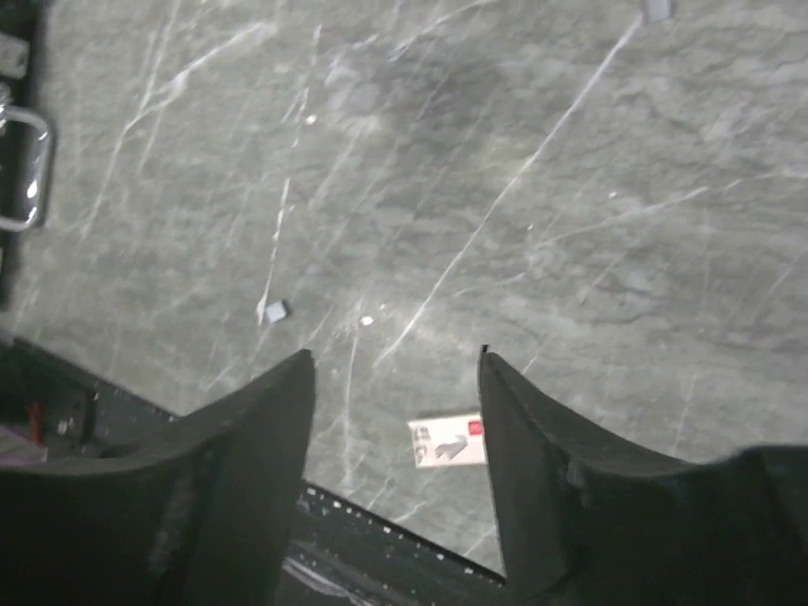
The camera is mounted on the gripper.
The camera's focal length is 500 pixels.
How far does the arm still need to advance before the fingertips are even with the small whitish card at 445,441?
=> I'd say 0.05 m.
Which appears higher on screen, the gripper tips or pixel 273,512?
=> In the photo, the gripper tips appear higher than pixel 273,512.
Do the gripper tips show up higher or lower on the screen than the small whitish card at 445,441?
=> The gripper tips are higher in the image.
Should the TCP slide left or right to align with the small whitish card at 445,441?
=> Going by the photo, right.
